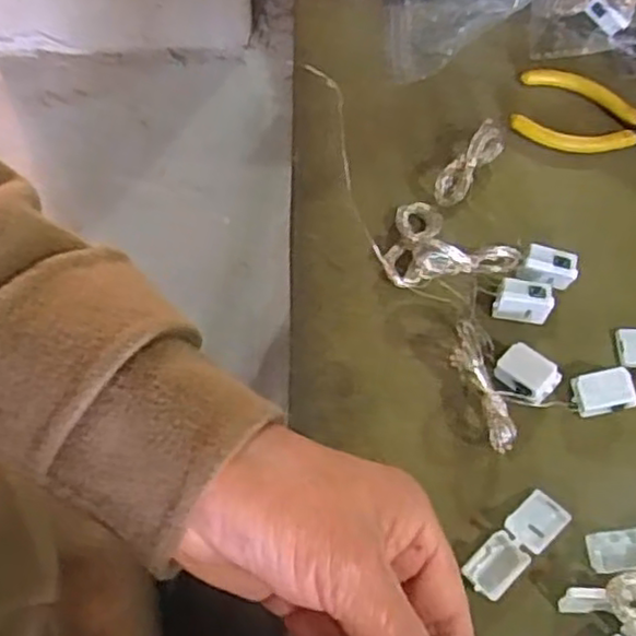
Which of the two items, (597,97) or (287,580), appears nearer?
(287,580)

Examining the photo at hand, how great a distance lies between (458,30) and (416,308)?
172 mm

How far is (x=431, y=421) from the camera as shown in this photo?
13.64 inches

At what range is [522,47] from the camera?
42.7 cm

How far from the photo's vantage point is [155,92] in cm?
124.0

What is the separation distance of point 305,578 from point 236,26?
3.651 ft

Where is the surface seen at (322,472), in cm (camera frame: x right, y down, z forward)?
(0.2, 5.2, 24.6)

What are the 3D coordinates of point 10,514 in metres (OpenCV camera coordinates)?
(-0.149, 0.095, 0.356)

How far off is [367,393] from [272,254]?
88.0 cm

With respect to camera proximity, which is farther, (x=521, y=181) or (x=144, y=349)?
(x=521, y=181)

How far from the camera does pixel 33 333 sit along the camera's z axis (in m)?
0.249

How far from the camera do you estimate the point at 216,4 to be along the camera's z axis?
1.154 metres

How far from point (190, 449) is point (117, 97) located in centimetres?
111.0

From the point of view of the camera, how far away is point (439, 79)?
0.415 metres

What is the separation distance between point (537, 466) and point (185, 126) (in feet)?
3.341

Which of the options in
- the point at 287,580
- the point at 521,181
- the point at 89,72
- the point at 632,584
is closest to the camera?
the point at 287,580

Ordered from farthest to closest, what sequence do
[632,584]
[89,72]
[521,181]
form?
[89,72] → [521,181] → [632,584]

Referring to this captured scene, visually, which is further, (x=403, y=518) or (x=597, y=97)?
(x=597, y=97)

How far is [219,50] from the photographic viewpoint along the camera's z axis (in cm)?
124.5

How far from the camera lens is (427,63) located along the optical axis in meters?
0.421

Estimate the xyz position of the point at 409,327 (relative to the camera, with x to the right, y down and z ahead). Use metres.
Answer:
(0.045, 0.005, 0.366)

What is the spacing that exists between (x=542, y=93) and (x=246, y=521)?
308 millimetres

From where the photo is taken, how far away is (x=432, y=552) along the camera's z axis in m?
0.259
